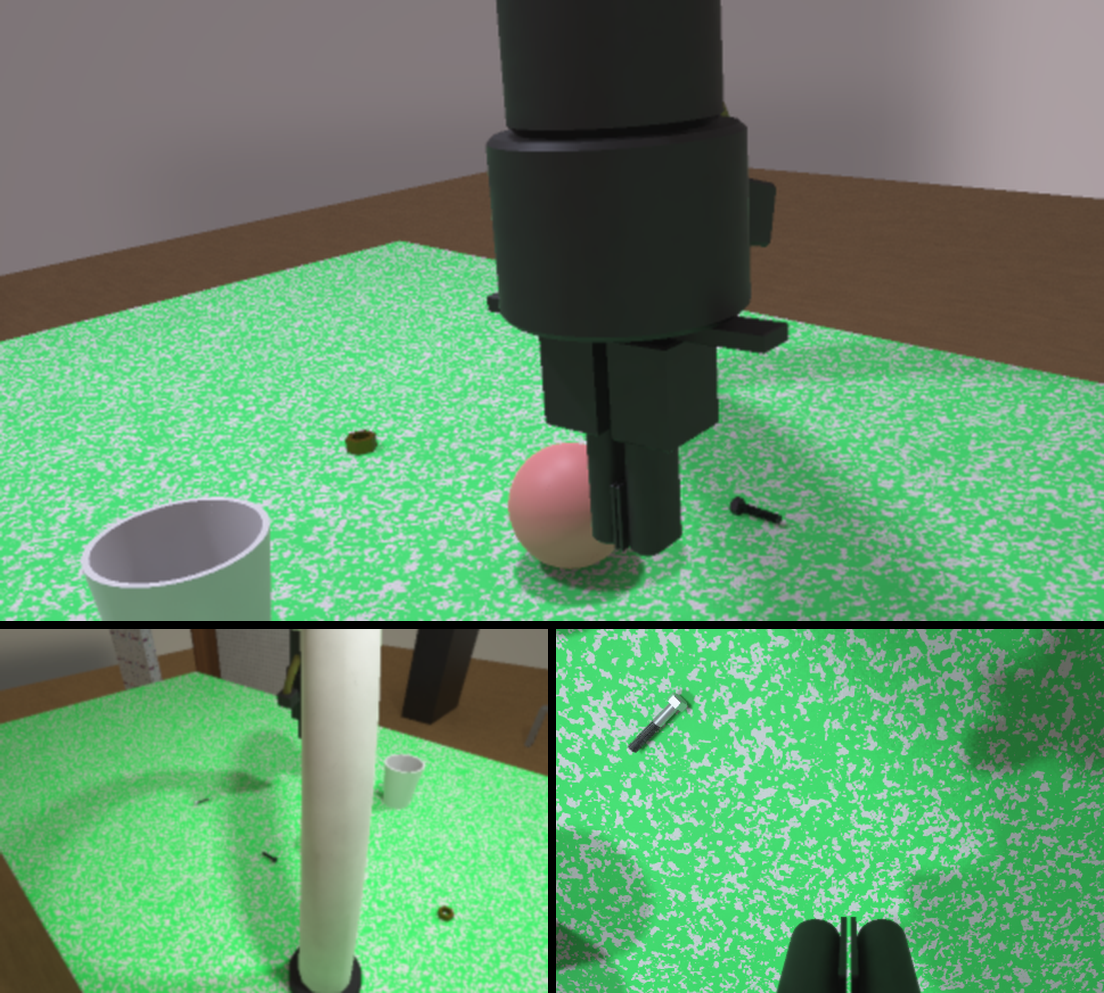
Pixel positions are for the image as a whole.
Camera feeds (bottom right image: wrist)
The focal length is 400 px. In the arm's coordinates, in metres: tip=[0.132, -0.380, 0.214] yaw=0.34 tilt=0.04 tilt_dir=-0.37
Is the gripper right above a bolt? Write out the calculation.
Bolt: pixel (658, 721)
Spot straight below the gripper: (842, 824)
Error right in the picture ≈ -0.087 m
Error up in the picture ≈ 0.053 m
Picture right, in the arm's axes = (cos(yaw), sin(yaw)) = (cos(0.34), sin(0.34)) = (0.943, 0.333)
Picture up, in the arm's axes = (-sin(yaw), cos(yaw)) = (-0.333, 0.943)
Move = error right × picture right + error up × picture up = -0.087 × (0.943, 0.333) + 0.053 × (-0.333, 0.943) = (-0.100, 0.021) m
New position = tip + move = (0.132, -0.380) + (-0.100, 0.021) = (0.032, -0.359) m
Distance to move = √((-0.100)² + 0.021²) = 0.102 m
Lined up (within 0.02 m)? 0.102 ≥ 0.02, so no
